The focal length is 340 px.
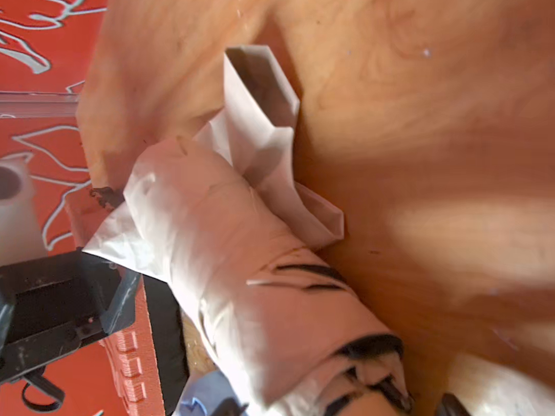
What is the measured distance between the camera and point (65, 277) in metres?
0.28

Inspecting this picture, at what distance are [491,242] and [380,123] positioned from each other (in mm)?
50

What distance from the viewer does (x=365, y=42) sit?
0.368ft

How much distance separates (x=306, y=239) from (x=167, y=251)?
55mm

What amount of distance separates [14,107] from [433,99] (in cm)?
79.6

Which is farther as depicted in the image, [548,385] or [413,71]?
[413,71]

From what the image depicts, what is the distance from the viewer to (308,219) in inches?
5.46

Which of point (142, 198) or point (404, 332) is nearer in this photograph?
point (404, 332)

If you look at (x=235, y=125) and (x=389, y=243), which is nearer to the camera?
(x=389, y=243)

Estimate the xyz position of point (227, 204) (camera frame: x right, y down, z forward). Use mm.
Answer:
(-18, -1, 139)

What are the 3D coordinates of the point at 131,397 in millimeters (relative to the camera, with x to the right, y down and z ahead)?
(-138, 174, 365)

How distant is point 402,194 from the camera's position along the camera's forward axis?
10.8 centimetres

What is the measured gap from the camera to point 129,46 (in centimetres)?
35.7

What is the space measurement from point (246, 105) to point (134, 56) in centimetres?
24.7

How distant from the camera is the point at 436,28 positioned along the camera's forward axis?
3.52 inches

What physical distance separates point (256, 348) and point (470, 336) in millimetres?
65

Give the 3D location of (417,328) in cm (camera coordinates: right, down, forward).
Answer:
(4.8, 3.9, 11.1)

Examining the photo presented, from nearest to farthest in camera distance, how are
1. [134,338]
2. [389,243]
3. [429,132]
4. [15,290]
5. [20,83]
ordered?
[429,132] → [389,243] → [15,290] → [134,338] → [20,83]

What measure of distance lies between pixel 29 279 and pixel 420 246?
0.874 feet

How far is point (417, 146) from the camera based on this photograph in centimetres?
10.0

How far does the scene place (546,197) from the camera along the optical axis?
0.07 metres

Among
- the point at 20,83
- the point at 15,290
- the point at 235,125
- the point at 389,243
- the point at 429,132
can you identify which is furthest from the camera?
the point at 20,83

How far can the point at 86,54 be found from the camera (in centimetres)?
58.1
